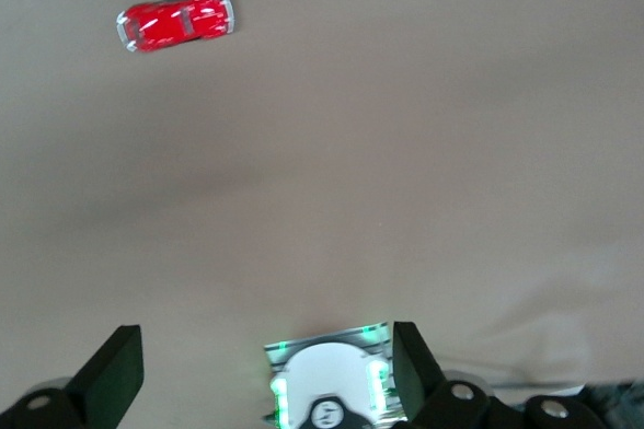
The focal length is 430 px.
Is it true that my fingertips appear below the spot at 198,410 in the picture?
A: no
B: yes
A
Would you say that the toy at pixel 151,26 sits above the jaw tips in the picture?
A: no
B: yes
B
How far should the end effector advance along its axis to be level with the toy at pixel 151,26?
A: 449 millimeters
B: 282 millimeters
B
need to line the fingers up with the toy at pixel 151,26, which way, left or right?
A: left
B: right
A
